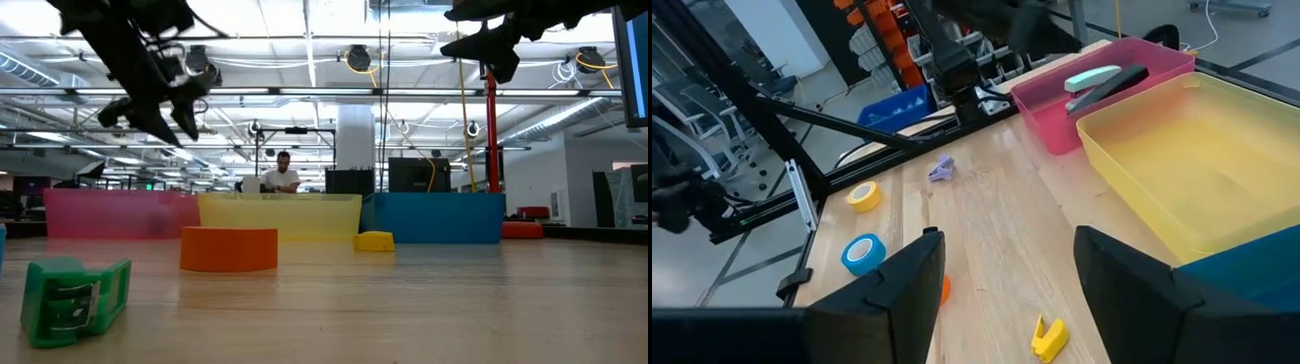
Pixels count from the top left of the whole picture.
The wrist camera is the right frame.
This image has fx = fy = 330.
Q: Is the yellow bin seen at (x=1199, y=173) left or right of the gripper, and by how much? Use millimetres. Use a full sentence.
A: The left/right gap between the gripper fingers and the yellow bin seen at (x=1199, y=173) measures 263 millimetres right.
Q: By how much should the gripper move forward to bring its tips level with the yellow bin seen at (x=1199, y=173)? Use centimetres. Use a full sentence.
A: The forward distance from the fingertips along the gripper's axis to the yellow bin seen at (x=1199, y=173) is 28.4 centimetres.
